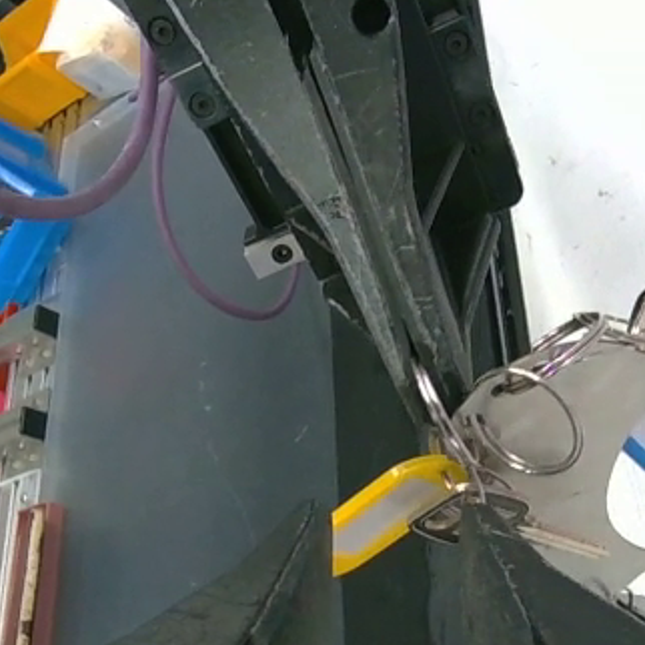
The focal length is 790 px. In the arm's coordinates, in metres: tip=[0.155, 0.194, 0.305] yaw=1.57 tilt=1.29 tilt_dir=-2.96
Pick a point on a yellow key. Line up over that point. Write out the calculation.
Yellow key: pixel (375, 517)
Where the gripper would land: (429, 533)
Gap right in the image ~ -0.011 m
Gap up in the image ~ 0.004 m
Image right, in the arm's axes = (cos(yaw), sin(yaw)) = (cos(1.57), sin(1.57)) = (0.001, 1.000)
Image up, in the arm's axes = (-sin(yaw), cos(yaw)) = (-1.000, 0.001)
Move = gap right * image right + gap up * image up = -0.011 * (0.001, 1.000) + 0.004 * (-1.000, 0.001) = (-0.004, -0.011) m
New position = tip + move = (0.155, 0.194) + (-0.004, -0.011) = (0.151, 0.183) m
Length of the move = sqrt((-0.004)**2 + (-0.011)**2) = 0.012 m
Lined up already (within 0.02 m)? 0.012 < 0.02, so yes
